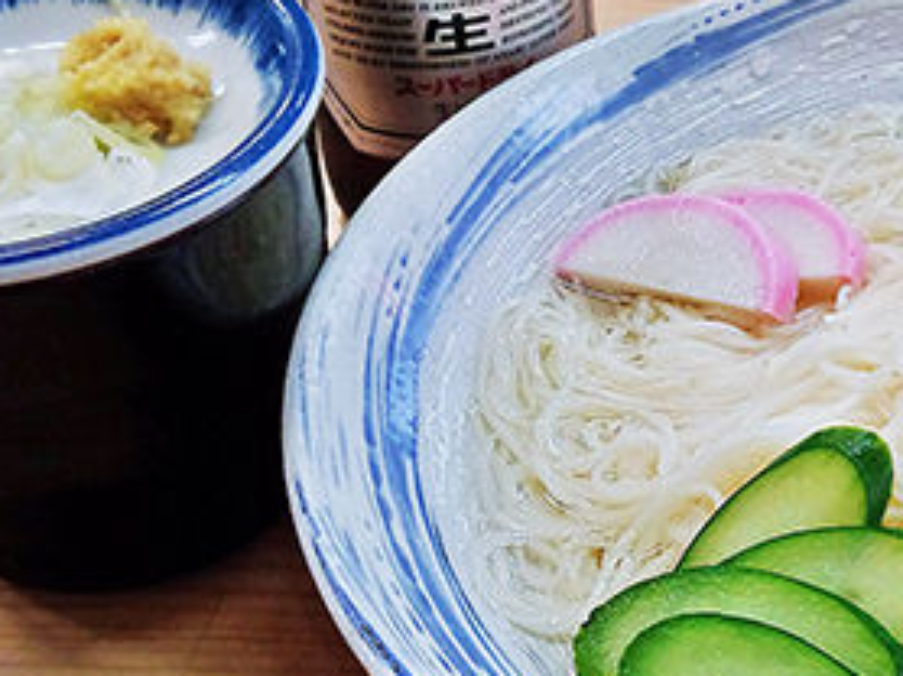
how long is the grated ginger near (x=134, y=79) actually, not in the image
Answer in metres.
0.026 metres, roughly.
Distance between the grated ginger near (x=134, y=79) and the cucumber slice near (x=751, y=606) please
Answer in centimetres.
I'd say 13.9 centimetres.
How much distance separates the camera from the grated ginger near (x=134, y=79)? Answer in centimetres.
It's roughly 36.6 centimetres from the lens.
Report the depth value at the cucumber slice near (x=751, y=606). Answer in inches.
13.7 inches, roughly.
